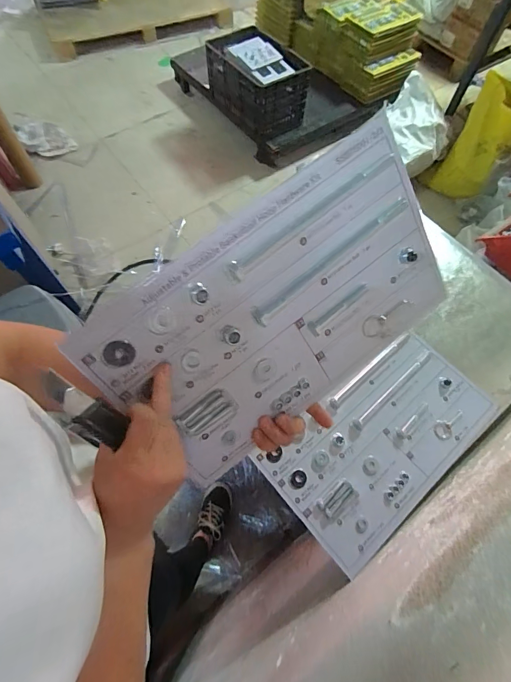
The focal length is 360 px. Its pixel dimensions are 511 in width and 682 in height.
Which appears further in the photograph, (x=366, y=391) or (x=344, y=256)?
(x=366, y=391)

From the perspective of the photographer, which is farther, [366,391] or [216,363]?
[366,391]

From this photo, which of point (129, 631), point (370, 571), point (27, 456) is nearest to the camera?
point (27, 456)

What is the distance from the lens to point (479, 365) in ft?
2.35

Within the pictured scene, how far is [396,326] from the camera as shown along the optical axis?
46.9cm

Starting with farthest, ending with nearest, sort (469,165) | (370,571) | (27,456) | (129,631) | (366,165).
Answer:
(469,165) → (370,571) → (366,165) → (129,631) → (27,456)

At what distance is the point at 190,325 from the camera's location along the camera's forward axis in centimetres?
37.4

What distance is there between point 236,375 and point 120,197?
214.2cm

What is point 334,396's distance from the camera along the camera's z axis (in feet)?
2.19

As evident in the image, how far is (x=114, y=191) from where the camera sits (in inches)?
86.77

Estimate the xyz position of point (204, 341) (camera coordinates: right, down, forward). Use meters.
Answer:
(-0.055, 0.000, 0.384)

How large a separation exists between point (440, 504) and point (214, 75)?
2596 millimetres

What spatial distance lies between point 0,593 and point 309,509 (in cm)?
45.7

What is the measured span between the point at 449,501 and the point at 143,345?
1.640ft

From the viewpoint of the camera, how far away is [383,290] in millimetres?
448

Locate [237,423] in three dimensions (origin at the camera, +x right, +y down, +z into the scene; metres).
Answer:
(-0.022, 0.099, 0.434)

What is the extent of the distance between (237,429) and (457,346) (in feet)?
1.76

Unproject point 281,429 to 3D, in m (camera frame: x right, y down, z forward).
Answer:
(0.032, 0.110, 0.447)

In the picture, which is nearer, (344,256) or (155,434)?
(155,434)

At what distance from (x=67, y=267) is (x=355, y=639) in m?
1.97

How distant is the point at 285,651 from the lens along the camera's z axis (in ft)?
1.63

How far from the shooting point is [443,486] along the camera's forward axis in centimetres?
60.1

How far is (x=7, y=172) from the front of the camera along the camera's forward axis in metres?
2.18
